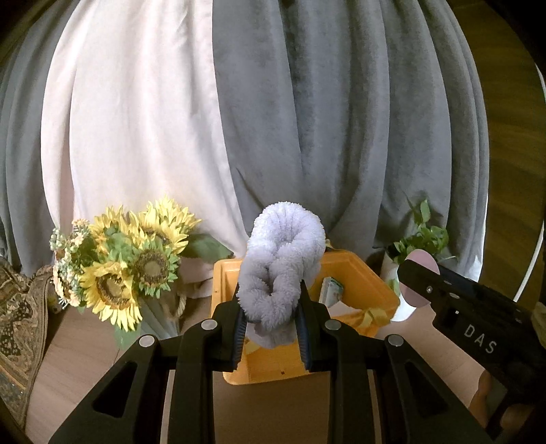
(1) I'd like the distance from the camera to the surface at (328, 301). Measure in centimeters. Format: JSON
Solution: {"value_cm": 39.0}
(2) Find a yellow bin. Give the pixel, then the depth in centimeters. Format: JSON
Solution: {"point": [369, 280], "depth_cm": 35.5}
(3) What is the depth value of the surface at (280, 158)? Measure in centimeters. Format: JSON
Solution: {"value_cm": 36.3}
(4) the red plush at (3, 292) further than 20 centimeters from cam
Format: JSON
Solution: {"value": null}
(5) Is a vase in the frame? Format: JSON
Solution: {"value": true}
